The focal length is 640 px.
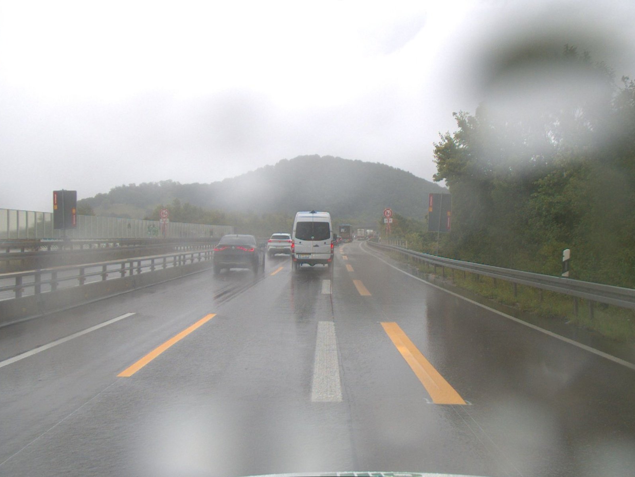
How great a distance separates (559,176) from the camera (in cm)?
2783

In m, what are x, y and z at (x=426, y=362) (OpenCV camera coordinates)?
(1.40, 1.52, 8.23)

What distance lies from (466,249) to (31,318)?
29.7 metres

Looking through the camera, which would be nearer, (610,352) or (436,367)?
(436,367)

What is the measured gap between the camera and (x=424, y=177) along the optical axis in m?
53.4

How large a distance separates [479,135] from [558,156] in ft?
20.3

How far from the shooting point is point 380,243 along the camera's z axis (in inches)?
2127

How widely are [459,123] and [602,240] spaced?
16222 millimetres

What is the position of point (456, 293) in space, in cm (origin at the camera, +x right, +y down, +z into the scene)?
(404, 152, 1853)

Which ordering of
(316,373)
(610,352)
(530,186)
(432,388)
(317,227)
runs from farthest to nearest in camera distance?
(530,186) > (317,227) > (610,352) > (316,373) > (432,388)

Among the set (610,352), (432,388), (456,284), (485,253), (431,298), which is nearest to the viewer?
(432,388)

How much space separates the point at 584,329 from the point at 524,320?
44.2 inches

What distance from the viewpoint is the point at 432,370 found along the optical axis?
7.66 metres

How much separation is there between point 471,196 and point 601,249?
16230mm

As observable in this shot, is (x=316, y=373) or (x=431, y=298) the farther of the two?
(x=431, y=298)

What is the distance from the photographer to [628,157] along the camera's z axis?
18.6 m

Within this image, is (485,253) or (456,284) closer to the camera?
(456,284)

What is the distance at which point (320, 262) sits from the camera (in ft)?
94.6

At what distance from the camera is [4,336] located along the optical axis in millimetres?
10759

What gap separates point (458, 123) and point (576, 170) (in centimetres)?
1084

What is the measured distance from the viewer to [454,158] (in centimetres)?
3455

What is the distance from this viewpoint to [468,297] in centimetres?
1717

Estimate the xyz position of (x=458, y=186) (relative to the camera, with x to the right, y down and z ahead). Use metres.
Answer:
(8.45, -2.97, 38.28)
